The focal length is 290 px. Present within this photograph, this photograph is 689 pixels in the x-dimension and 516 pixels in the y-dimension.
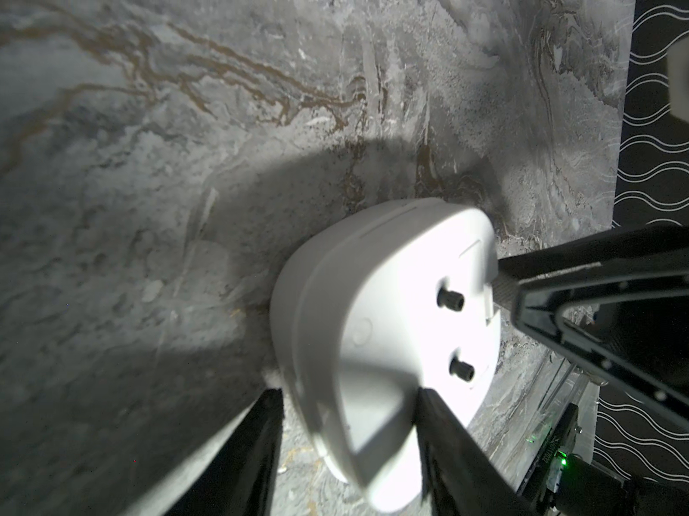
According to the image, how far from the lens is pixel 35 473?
0.071 m

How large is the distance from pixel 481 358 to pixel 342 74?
0.119 meters

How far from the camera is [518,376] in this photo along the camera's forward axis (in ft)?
0.886

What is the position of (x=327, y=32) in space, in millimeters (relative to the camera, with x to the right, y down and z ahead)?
(-6, -73, 97)

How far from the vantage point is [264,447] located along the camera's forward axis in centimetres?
7.7

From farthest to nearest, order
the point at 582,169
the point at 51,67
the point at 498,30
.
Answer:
the point at 582,169, the point at 498,30, the point at 51,67

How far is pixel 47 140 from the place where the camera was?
0.203 ft

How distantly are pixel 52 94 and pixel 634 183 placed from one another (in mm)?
684

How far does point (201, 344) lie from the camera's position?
0.088 meters

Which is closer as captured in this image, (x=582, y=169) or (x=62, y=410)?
(x=62, y=410)

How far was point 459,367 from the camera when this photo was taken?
0.105m

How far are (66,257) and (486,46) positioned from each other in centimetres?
20.7

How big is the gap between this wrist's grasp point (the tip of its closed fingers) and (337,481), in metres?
0.061

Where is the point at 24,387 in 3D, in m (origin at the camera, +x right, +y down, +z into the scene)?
(-0.071, 0.027, 0.067)

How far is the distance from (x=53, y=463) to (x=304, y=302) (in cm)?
6.8

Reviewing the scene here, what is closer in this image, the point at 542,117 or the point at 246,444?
the point at 246,444

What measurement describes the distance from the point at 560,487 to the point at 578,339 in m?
0.376

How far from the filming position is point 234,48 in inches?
3.17

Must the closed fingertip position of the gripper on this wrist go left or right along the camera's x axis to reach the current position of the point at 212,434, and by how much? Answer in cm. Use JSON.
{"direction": "left", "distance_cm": 4.4}

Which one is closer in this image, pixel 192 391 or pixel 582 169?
pixel 192 391

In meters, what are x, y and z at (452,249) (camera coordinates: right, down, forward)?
(0.037, -0.003, 0.097)

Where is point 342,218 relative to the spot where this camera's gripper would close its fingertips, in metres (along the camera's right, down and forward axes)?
(-0.003, -0.061, 0.016)

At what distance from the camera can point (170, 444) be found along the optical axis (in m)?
0.088

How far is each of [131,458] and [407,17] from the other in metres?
0.174

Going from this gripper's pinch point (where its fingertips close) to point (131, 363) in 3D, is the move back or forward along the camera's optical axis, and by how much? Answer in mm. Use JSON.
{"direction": "back", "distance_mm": 19}

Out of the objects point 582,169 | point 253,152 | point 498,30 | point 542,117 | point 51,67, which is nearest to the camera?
point 51,67

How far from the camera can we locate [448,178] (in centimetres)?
15.5
